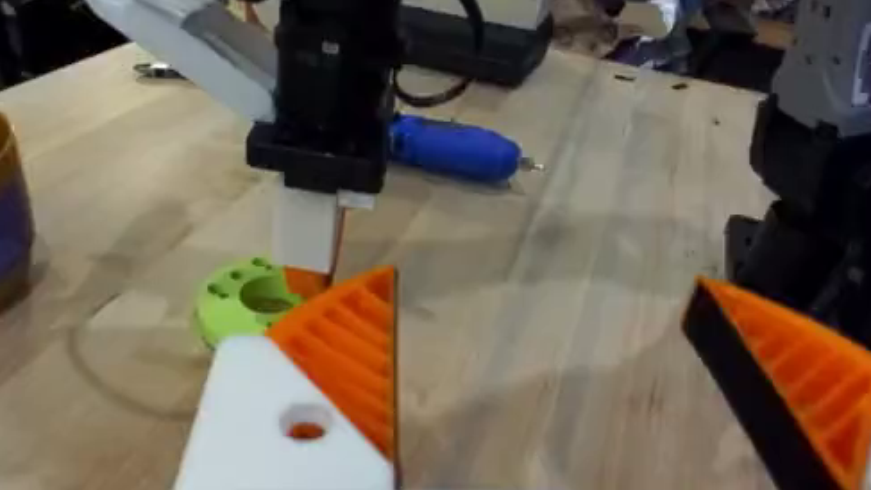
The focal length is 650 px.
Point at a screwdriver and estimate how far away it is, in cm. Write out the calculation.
Pixel: (451, 149)
Opposite edges: (462, 177), (471, 125)
Apparent span = √((471 − 462)² + (177 − 125)²) = 53 px
Real span ≈ 4.6 cm
Distance from the camera = focal length × real span ÷ apparent span = 650 × 4.6 ÷ 53 = 56.4 cm
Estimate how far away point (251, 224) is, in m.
0.507
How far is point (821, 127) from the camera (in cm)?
38.0
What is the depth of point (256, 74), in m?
0.314
